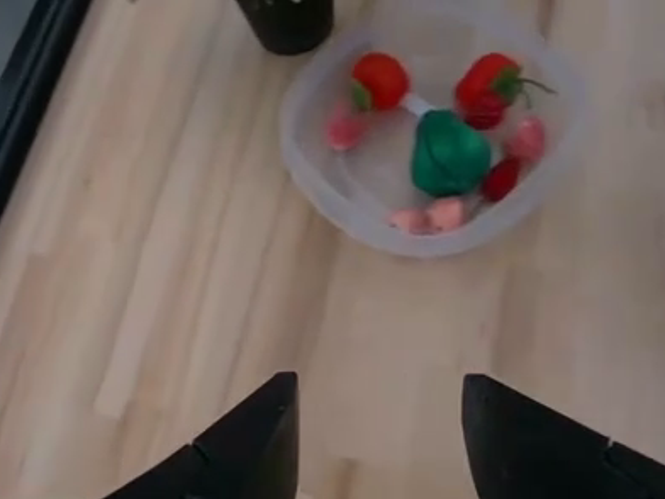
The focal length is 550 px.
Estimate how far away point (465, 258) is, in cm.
35.9
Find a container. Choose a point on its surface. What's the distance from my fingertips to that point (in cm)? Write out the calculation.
Where the fingertips would meet: at (382, 403), depth ≈ 11.0 cm
Container: at (370, 163), depth ≈ 38.9 cm
Forward = object depth − fingertip depth = 38.9 − 11.0 = 27.9 cm
Right of the fingertips ≈ 1.8 cm
Down from the fingertips ≈ -12.1 cm
Total distance = √(forward² + right² + down²) = √(27.9² + 1.8² + (-12.1)²) = 30.5 cm
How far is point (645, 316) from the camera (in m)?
0.329
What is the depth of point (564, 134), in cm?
31.9
